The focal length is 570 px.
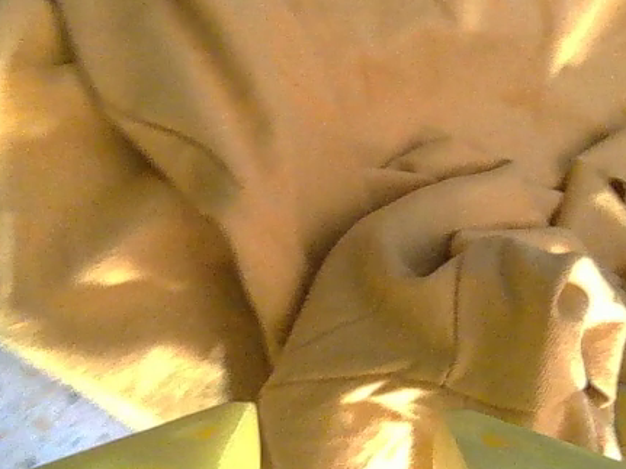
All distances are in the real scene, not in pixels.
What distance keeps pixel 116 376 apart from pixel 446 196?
117mm

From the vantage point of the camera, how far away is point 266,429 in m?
0.146

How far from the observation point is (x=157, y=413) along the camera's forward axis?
15.1 centimetres

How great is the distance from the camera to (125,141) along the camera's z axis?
0.148m

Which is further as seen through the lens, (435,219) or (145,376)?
(435,219)

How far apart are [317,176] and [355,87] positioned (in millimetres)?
59

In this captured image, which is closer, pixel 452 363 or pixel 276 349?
pixel 452 363

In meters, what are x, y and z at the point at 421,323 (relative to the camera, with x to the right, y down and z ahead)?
(0.026, 0.021, 0.133)

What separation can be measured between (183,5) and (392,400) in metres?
0.107

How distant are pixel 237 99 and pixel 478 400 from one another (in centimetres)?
9.1

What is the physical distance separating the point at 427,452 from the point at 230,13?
12.1cm

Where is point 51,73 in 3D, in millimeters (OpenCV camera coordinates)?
(-63, -39, 137)

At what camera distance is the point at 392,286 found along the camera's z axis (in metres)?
0.140

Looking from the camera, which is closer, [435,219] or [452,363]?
[452,363]

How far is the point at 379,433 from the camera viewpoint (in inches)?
5.38

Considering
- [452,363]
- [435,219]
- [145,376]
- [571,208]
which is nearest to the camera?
[452,363]

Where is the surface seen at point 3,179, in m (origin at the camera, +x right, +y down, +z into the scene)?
(-0.068, -0.012, 0.127)

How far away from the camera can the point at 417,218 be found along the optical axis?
0.175m

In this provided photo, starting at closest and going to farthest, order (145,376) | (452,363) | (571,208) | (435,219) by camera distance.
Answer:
1. (452,363)
2. (145,376)
3. (435,219)
4. (571,208)

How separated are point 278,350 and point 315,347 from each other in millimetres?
15

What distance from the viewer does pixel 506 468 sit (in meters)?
0.069

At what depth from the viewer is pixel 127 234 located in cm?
14.5

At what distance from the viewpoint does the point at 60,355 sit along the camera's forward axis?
13.6 centimetres
